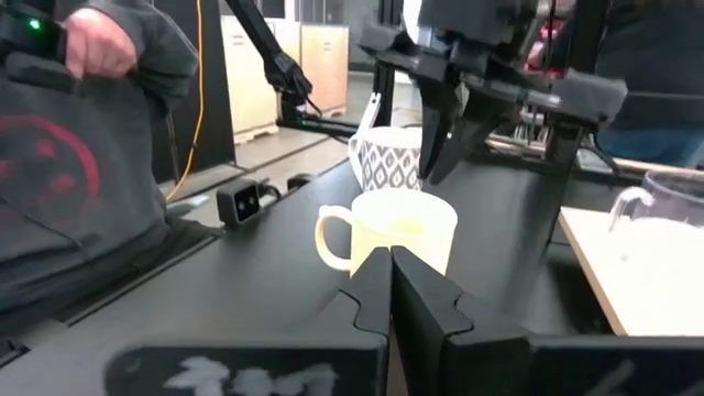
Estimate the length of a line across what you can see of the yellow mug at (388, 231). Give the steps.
Real span ≈ 12.4 cm
Edge pixels: (315, 232), (453, 231)
Apparent span = √((453 − 315)² + (232 − 231)²) = 138 px
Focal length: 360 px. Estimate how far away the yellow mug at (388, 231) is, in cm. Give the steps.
Distance from the camera = focal length × real span ÷ apparent span = 360 × 12.4 ÷ 138 = 32.3 cm
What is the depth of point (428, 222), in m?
0.317
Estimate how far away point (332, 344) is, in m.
0.035
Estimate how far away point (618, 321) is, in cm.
25.2
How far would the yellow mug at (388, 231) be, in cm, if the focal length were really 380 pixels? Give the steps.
Distance from the camera = focal length × real span ÷ apparent span = 380 × 12.4 ÷ 138 = 34.1 cm
